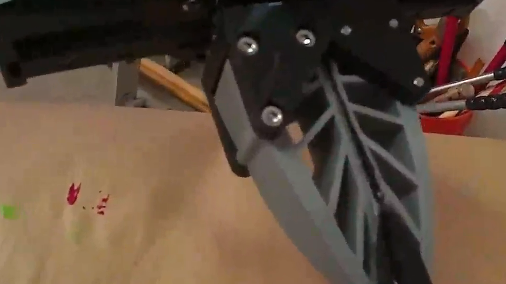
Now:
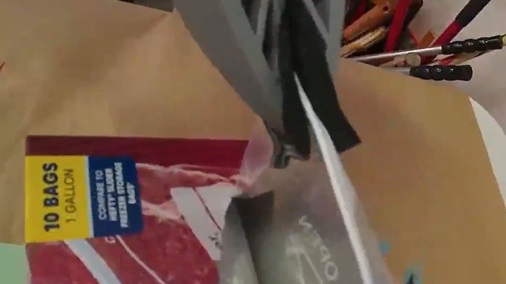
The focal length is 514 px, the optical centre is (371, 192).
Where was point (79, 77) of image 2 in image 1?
[178, 197]
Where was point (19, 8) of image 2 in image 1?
[113, 137]
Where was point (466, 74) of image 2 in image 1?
out of view
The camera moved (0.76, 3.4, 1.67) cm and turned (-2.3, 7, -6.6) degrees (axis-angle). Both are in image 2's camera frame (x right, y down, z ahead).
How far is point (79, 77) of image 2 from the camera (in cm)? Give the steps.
In image 1: (178, 197)
Lens distortion: too large to triangulate
Estimated depth ≈ 23.8 cm
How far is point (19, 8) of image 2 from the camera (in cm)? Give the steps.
In image 1: (113, 137)
Lens distortion: too large to triangulate
Estimated depth ≈ 24.0 cm
